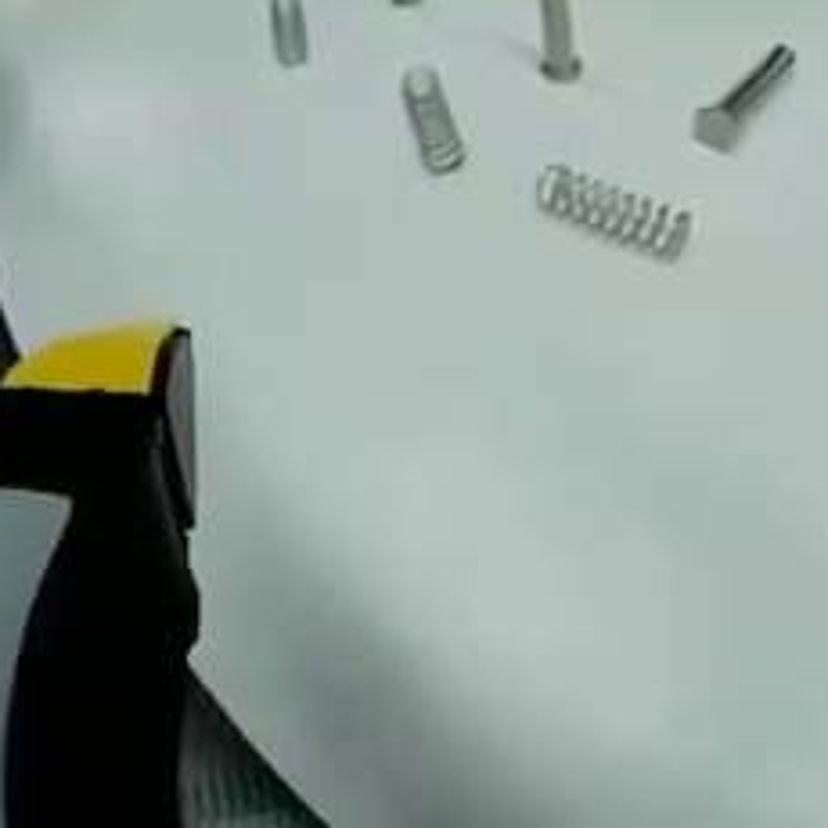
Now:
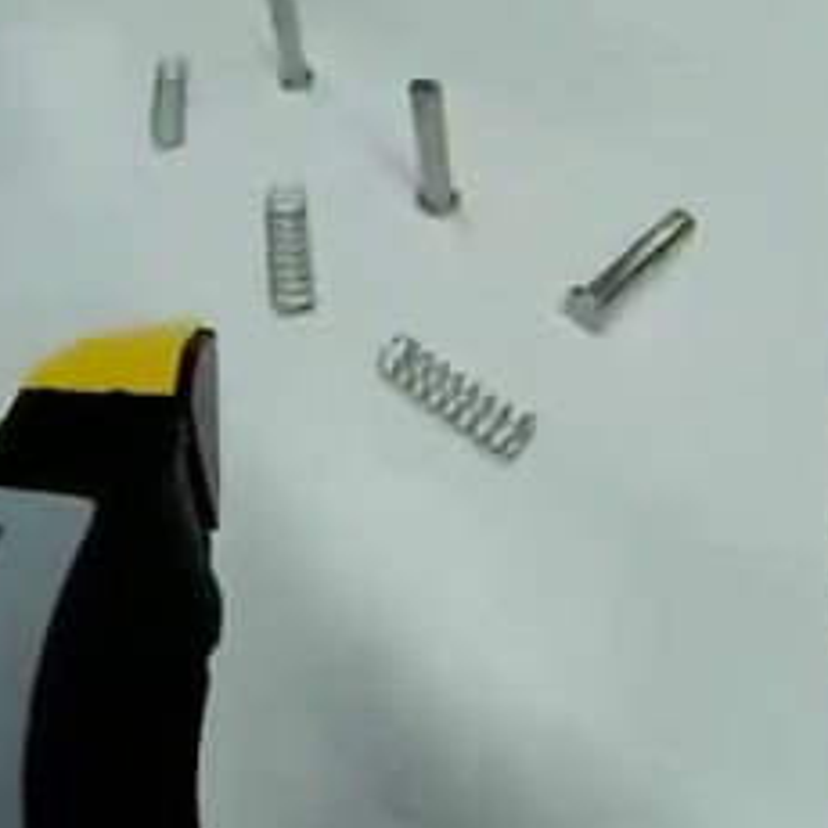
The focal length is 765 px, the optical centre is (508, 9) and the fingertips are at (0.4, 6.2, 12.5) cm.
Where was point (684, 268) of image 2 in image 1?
[797, 92]
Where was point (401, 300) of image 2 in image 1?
[544, 148]
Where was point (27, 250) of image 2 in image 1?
[168, 162]
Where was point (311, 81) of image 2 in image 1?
out of view
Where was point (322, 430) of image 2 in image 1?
[490, 259]
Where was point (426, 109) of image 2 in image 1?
out of view
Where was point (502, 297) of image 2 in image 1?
[635, 133]
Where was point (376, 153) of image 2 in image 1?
[495, 41]
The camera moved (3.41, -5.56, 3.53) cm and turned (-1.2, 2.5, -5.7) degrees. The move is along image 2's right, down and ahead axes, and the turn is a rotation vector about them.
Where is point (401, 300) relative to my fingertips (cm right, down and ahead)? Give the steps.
In image 1: (544, 148)
Lens distortion: too large to triangulate
Depth by eye ≈ 25.4 cm
Right of the camera ≈ -3.8 cm
Down from the camera ≈ 10.3 cm
Offset = (right, down, depth) − fingertips = (-3.8, 10.3, 25.4) − (0.4, 6.2, 12.5) = (-4.2, 4.1, 12.9) cm
Would closing now pinch that exact spot? no
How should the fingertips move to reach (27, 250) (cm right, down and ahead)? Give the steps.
In image 1: (168, 162)
Lens distortion: too large to triangulate
Depth by eye ≈ 26.2 cm
Right of the camera ≈ -20.1 cm
Down from the camera ≈ 10.1 cm
Offset = (right, down, depth) − fingertips = (-20.1, 10.1, 26.2) − (0.4, 6.2, 12.5) = (-20.5, 3.9, 13.7) cm
Would closing now pinch that exact spot? no
